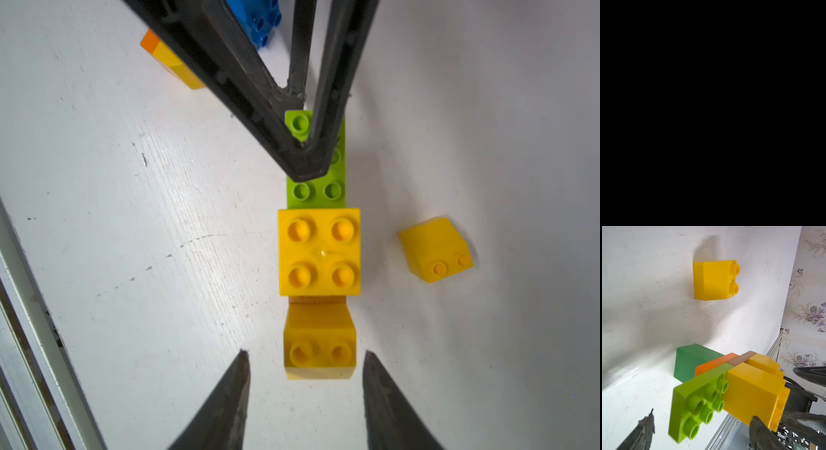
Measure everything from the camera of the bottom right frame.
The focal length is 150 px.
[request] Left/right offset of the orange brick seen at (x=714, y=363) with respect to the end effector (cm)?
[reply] 1.1 centimeters right.
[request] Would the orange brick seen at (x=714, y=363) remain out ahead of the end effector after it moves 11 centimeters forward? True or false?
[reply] False.
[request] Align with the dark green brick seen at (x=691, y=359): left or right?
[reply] Left.
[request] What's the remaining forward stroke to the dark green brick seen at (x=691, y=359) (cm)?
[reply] 5.7 centimeters.
